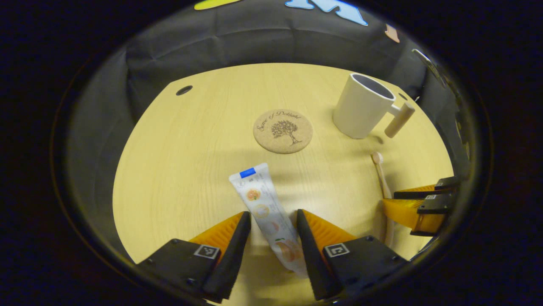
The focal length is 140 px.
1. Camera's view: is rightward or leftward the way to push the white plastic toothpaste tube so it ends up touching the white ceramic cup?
Rightward.
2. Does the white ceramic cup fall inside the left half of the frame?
No.
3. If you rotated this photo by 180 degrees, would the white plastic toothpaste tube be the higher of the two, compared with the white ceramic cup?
Yes.
